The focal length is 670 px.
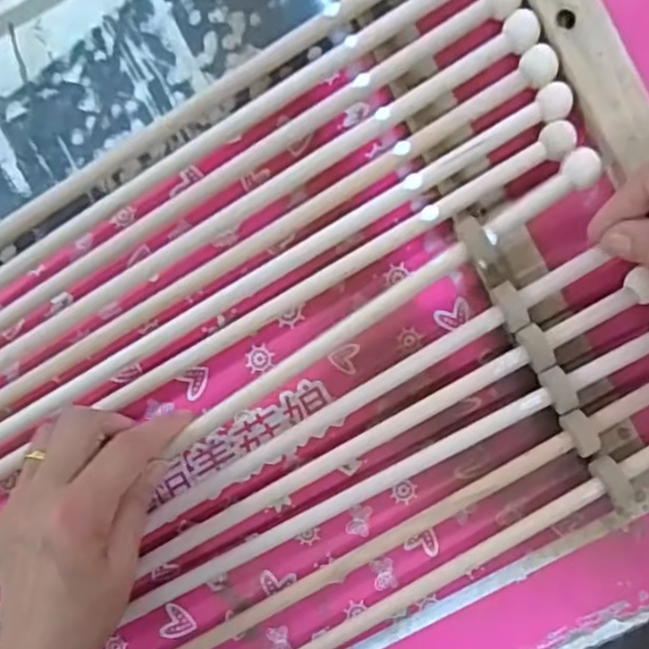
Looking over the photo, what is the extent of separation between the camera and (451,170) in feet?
1.272

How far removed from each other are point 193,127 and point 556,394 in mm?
250

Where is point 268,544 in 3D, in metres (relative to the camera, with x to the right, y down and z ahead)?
(-0.033, 0.130, 0.378)

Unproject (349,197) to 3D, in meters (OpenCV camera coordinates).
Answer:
(0.014, -0.064, 0.402)

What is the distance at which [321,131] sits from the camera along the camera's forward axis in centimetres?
40.9

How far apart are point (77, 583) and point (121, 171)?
0.766ft

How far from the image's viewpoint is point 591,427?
35.0cm

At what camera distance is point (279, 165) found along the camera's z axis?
0.410 metres

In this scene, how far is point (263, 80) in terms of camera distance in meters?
0.419

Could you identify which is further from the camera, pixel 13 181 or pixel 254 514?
pixel 13 181

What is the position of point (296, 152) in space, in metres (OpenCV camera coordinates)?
(-0.015, -0.088, 0.409)

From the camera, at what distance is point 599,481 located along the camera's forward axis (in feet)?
1.133

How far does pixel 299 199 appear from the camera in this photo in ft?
1.331

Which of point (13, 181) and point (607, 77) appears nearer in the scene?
point (607, 77)

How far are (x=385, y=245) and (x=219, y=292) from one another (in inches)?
3.83

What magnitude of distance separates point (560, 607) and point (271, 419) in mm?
197

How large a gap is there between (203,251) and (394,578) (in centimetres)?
21.7

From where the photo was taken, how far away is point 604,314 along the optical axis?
0.363m

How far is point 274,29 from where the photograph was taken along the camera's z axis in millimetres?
422

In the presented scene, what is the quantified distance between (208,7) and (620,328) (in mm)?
287
